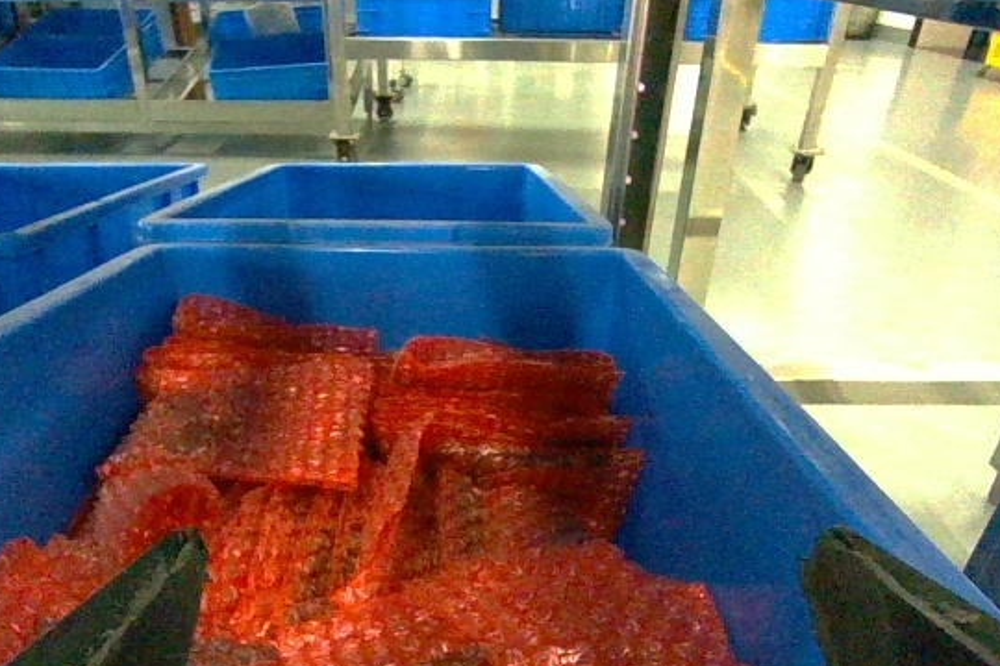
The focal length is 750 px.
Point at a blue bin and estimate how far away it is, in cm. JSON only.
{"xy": [486, 204], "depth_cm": 97.3}
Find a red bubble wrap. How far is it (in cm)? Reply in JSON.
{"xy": [273, 426], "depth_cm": 40.4}
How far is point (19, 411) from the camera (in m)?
0.35
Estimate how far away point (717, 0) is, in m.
0.68
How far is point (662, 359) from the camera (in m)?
0.39
